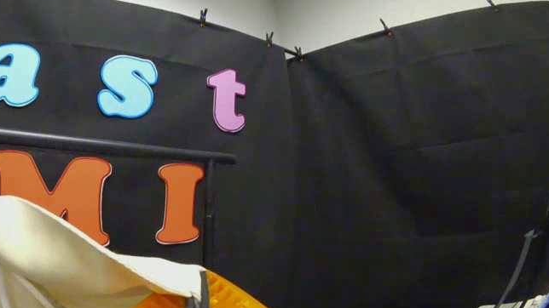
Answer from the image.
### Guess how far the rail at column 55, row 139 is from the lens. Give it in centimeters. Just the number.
21.7

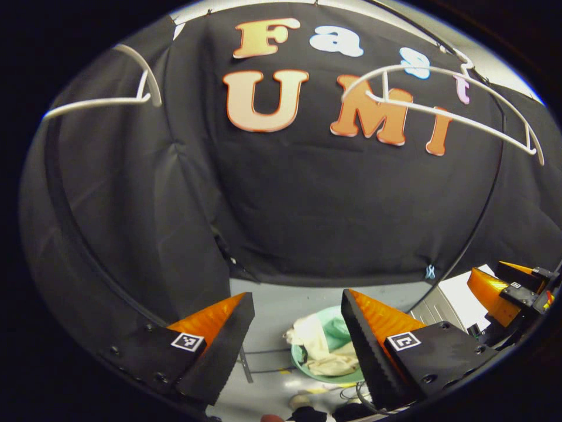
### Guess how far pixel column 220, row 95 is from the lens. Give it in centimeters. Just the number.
56.2

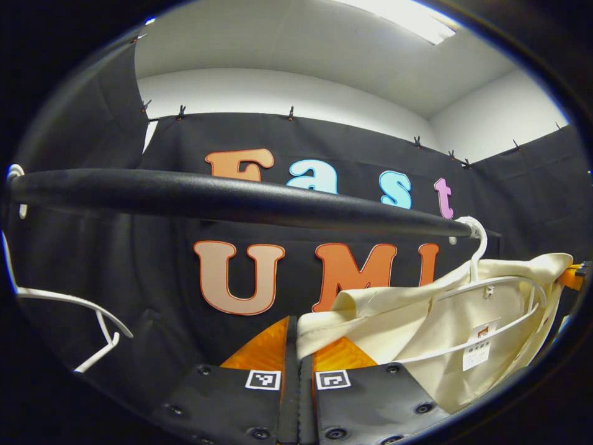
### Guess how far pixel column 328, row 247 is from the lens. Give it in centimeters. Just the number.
69.2

